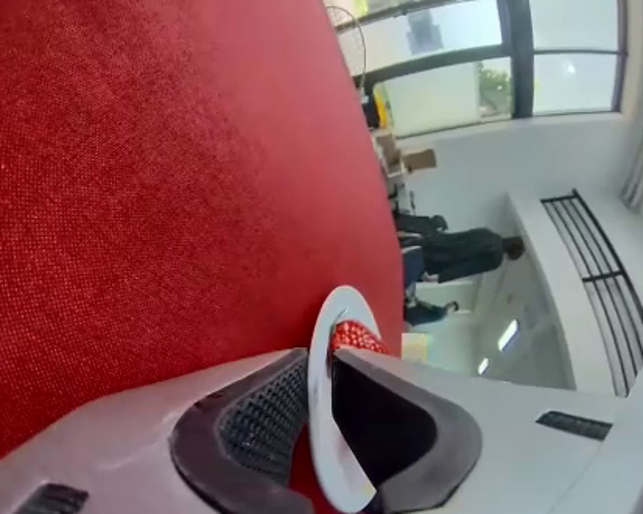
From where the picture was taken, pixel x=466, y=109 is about 2.54 m away.
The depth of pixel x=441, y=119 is 2.73 m.
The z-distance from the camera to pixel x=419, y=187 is 3.30 m.
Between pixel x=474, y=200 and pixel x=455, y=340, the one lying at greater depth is pixel x=455, y=340.
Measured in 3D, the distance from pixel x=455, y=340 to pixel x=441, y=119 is 5.48 m.
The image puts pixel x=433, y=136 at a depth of 2.76 m.
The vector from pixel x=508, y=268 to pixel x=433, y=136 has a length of 3.10 m.
